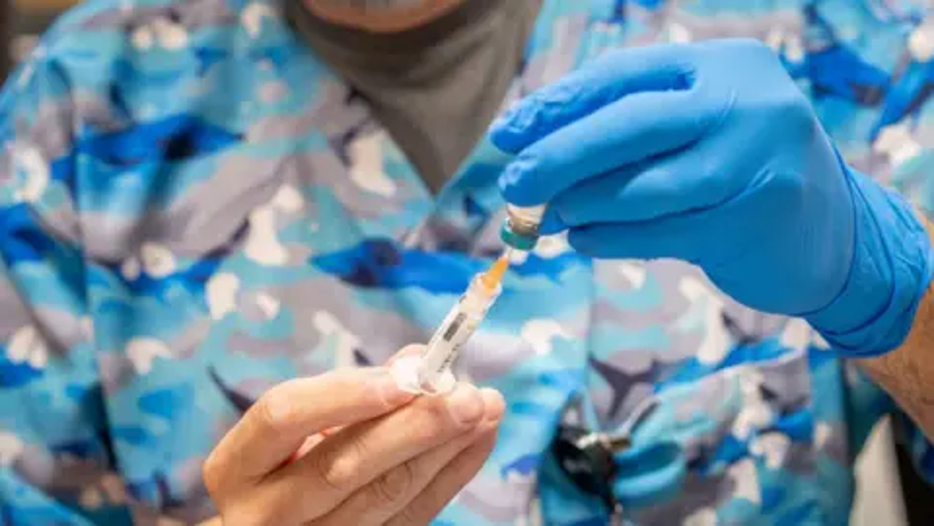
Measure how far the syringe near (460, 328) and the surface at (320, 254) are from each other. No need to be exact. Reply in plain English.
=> Around 20 cm.
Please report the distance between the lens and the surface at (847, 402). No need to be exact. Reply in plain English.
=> Close to 89 cm.
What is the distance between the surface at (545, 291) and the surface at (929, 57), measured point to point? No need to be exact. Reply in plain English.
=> approx 23 cm
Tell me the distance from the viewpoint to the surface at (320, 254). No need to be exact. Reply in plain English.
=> 91 cm, roughly.
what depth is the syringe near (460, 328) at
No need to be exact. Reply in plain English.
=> Close to 73 cm.
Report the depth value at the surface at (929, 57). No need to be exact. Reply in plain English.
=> 89 cm, roughly.
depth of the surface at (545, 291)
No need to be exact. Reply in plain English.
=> The depth is 89 cm.
